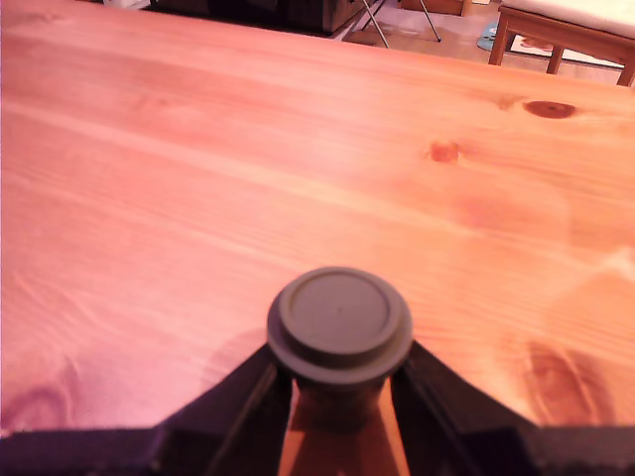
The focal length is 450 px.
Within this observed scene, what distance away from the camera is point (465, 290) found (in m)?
0.169

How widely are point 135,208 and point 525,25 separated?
1.349m

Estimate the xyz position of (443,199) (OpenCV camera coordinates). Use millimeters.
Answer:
(57, -20, 208)

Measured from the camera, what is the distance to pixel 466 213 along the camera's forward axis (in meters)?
0.201

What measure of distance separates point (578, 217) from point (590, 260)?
2.7cm

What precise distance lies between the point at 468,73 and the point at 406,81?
4.5 cm

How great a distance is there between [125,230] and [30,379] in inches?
2.80

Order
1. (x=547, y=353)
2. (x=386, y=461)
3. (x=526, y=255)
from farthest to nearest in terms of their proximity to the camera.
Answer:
(x=526, y=255), (x=547, y=353), (x=386, y=461)

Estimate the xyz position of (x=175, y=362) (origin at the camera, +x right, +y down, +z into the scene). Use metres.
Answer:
(-0.048, 0.040, 0.147)

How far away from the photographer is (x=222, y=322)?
0.522 ft

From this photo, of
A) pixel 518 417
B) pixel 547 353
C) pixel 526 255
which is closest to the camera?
pixel 518 417

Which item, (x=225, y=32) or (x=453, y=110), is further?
(x=225, y=32)

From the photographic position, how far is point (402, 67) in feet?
1.030

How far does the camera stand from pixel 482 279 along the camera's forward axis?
0.173m

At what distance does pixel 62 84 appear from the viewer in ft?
0.980

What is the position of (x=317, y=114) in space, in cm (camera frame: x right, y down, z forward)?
(-0.2, -7.7, 26.8)

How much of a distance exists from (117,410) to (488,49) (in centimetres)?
240.8

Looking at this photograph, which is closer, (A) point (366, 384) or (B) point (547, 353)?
(A) point (366, 384)

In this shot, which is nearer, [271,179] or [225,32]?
[271,179]

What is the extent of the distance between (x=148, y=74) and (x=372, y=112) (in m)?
0.159

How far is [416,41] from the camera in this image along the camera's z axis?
2.306m

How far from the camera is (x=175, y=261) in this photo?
0.181 meters

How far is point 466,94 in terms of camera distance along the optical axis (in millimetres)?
284
